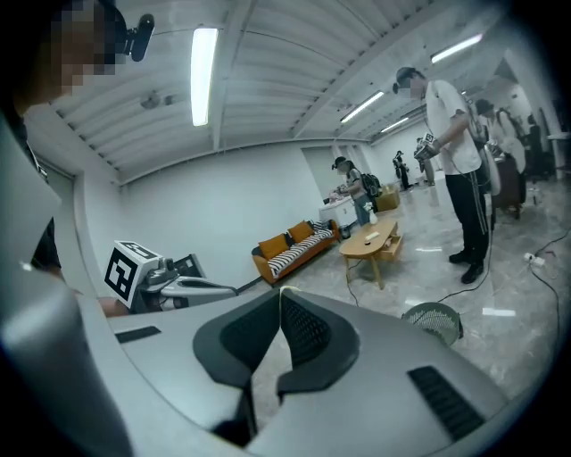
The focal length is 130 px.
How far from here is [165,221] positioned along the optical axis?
1.893m

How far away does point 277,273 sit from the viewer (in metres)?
1.958

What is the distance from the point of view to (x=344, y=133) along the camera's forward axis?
142.67 inches

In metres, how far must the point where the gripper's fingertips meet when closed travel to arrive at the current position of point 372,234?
1.613

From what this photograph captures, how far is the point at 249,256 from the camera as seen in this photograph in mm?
2466

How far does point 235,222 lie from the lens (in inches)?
95.49

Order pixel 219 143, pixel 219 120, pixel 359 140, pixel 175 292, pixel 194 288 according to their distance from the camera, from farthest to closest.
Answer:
pixel 359 140, pixel 219 143, pixel 219 120, pixel 194 288, pixel 175 292

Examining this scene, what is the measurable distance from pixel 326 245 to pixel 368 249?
1.377 meters

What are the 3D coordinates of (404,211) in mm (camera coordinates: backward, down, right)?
(-2595, -310, 2958)

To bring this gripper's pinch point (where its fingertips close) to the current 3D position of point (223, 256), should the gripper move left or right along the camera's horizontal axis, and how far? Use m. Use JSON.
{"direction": "left", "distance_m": 1.044}

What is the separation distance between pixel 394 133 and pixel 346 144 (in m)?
2.158

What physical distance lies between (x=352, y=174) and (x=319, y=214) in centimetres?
155.1

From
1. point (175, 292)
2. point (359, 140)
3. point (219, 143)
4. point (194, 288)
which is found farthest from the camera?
point (359, 140)

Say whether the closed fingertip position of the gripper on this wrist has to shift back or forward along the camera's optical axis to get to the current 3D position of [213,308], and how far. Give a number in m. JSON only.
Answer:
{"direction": "back", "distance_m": 0.037}

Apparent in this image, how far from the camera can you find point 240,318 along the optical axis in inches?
2.60

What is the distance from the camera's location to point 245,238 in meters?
2.474

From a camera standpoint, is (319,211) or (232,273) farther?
(319,211)

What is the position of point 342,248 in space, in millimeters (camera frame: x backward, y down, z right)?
(-1445, 281, 680)

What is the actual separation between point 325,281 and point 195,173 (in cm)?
284.8

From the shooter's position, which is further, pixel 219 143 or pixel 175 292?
pixel 219 143

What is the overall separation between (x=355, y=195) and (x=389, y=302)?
1505mm

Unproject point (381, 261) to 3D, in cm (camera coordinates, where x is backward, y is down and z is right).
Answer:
(-150.8, 50.2, 130.5)

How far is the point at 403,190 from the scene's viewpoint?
426.9 cm

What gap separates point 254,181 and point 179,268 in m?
2.054

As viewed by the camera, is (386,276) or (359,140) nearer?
(386,276)

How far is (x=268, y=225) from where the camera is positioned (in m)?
2.693

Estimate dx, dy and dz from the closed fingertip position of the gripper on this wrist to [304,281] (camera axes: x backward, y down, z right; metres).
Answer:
(-1.818, 0.817, 0.344)
